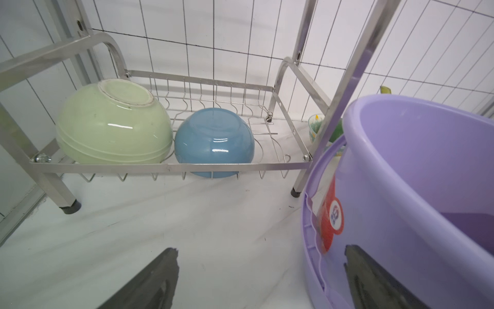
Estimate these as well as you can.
(1) Give me the side offset to the bucket located at (x=414, y=165), measured from the fingertips. In cm, please.
Solution: right by 17.0
(2) What's the approach-axis offset to the bucket located at (x=414, y=165) from the fingertips (cm)? Leave out the unit.
Solution: 9.9
